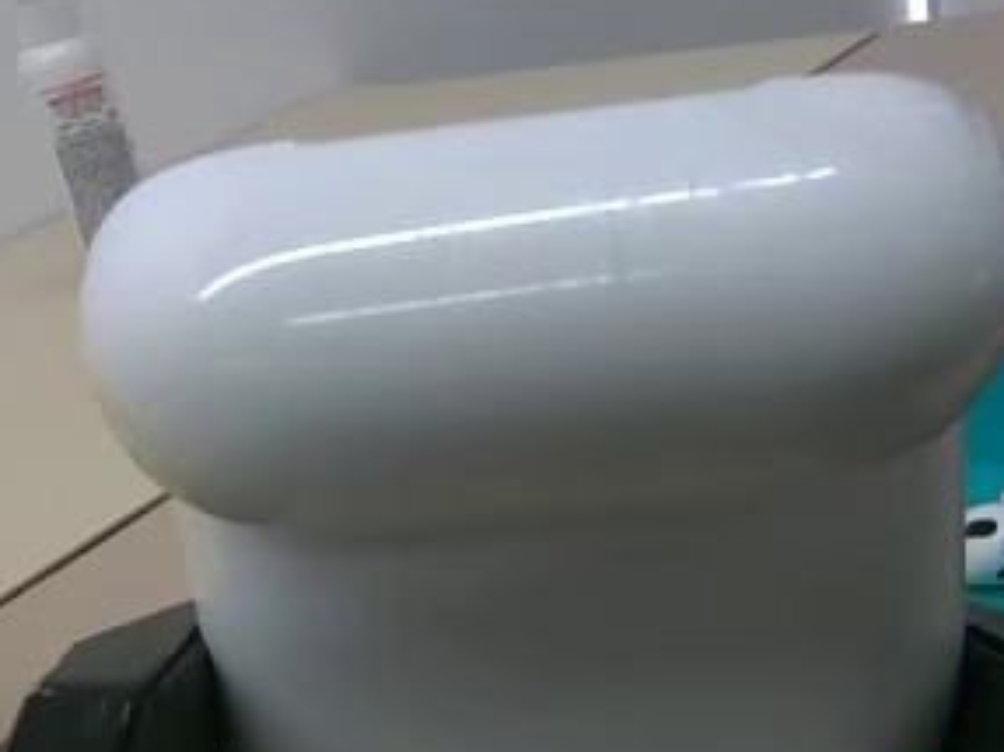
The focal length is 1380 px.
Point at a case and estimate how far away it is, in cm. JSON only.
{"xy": [578, 431], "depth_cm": 7.0}
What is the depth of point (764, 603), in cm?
8.2
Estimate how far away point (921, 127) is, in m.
0.07
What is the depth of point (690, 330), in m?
0.07
